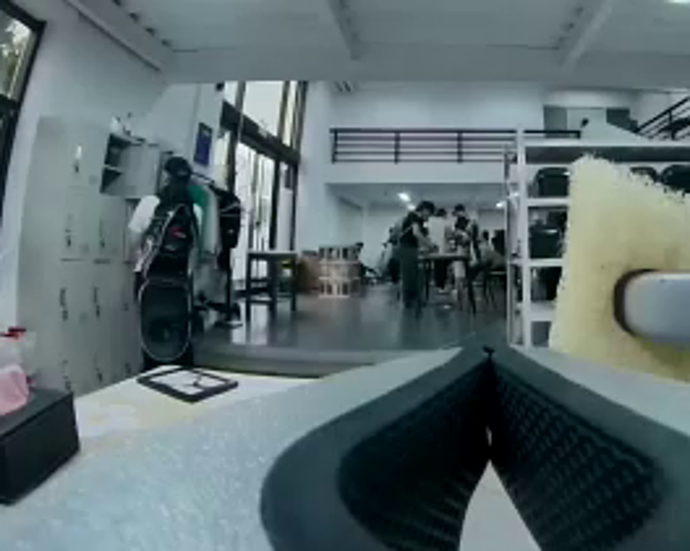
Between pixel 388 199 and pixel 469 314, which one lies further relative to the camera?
pixel 388 199

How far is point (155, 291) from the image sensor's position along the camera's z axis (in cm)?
268.0

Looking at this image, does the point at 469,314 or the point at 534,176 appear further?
the point at 469,314

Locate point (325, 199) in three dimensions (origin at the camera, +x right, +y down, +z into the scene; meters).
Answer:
(-0.303, -1.064, 5.779)

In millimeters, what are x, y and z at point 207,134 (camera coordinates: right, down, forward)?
(-1668, -1546, 4591)

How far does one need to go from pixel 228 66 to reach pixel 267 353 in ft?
8.607

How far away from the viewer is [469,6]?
236.4cm

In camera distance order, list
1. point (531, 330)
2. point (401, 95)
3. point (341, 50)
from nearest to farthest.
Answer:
1. point (531, 330)
2. point (341, 50)
3. point (401, 95)

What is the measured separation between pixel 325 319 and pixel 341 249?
4.563 feet

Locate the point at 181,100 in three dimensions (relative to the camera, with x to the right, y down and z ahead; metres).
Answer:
(-1.835, -1.731, 4.071)

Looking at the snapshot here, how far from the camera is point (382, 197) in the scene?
5.672m

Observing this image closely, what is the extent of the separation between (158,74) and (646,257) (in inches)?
176.08

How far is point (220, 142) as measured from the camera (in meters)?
5.138

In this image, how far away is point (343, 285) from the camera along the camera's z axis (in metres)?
5.946

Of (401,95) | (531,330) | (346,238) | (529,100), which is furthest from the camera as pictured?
(346,238)

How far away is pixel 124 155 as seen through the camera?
3011 mm

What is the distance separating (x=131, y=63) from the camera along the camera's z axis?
3.300 m

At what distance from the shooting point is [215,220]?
4.200 m

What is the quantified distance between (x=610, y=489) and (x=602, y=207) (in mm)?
99

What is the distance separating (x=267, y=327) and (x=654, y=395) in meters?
4.559

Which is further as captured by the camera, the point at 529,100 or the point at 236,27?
the point at 529,100

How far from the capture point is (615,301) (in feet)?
0.401

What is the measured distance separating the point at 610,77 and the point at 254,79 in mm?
3357
